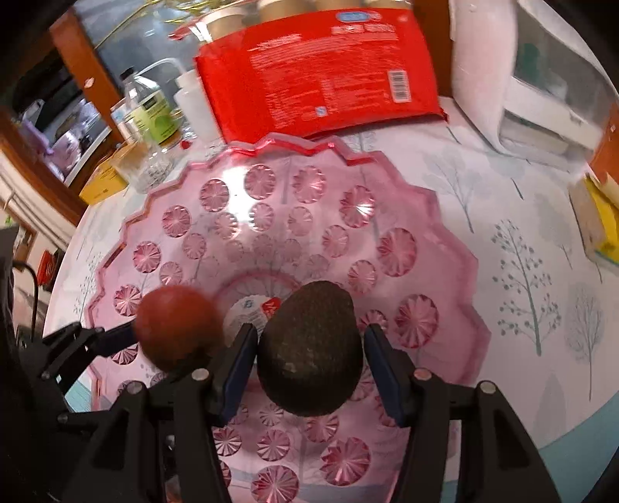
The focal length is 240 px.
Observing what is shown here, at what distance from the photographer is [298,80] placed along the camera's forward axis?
0.631ft

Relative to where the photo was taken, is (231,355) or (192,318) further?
(192,318)

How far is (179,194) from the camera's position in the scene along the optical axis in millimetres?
186

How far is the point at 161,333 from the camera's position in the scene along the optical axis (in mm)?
118

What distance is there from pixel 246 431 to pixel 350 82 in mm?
331

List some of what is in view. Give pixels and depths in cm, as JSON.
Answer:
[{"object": "avocado", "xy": [310, 348], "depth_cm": 10.2}, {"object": "pink plate", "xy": [412, 206], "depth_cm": 12.6}]

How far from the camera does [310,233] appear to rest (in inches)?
7.18

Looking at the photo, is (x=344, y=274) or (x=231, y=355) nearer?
(x=231, y=355)

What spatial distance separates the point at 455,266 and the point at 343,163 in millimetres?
102

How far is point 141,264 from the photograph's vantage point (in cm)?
17.4

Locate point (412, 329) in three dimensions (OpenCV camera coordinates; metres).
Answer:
(0.055, 0.034, 0.115)

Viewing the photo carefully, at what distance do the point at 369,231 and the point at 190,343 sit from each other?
0.133 meters

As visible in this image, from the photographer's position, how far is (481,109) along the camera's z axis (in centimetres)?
19.0

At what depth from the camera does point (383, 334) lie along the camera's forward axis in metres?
0.105

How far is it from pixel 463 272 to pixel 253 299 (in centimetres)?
15.0

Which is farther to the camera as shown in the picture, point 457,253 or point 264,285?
point 264,285

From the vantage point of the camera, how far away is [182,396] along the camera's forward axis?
0.062 meters

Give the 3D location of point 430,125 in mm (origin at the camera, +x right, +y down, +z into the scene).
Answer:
(164, -192, 250)
